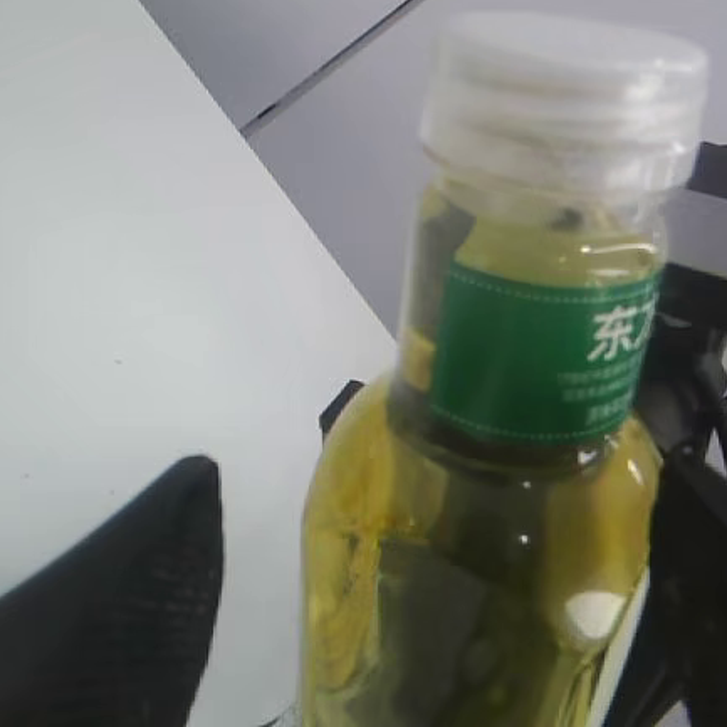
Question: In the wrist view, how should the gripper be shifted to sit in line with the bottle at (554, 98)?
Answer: 0.6 in right / 2.3 in up

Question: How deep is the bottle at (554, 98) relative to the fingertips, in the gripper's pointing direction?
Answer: about 0.4 in

